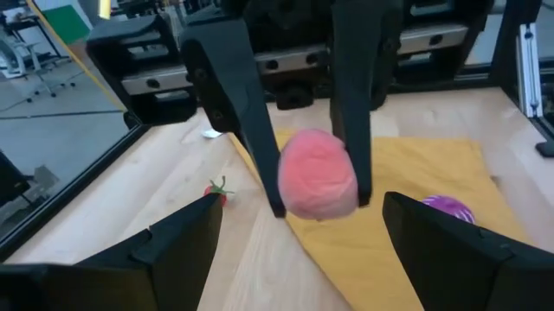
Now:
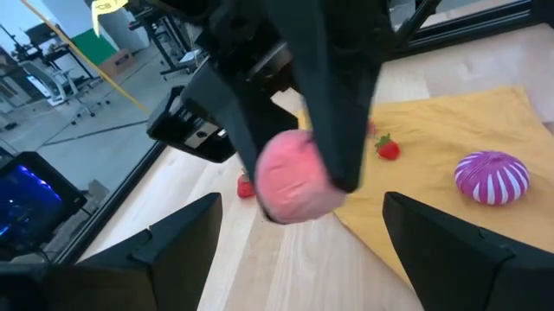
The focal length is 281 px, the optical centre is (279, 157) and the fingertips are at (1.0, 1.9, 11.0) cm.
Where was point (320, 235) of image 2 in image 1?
[280, 257]
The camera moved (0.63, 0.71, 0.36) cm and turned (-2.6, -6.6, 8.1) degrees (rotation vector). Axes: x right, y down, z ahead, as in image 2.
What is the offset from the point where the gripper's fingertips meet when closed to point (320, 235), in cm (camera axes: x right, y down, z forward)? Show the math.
Same point in image 1: (280, 257)
Lens distortion: small
Corrected for the turn = (280, 257) rotated by (2.6, 6.6, -8.1) degrees = (325, 240)
Shift in x = 325 - 320 = 5 px, too small to triangulate
Depth by eye ≈ 31.1 cm
Right of the camera = (x - centre x) * depth / focal length = (320 - 279) * 31.1 / 281 = 4.5 cm
Down from the camera = (y - centre y) * depth / focal length = (235 - 157) * 31.1 / 281 = 8.6 cm
Offset = (right, down, depth) - fingertips = (4.5, 8.6, 31.1) - (1.0, 1.9, 11.0) = (3.5, 6.7, 20.1) cm
Would closing now pinch that exact spot? no
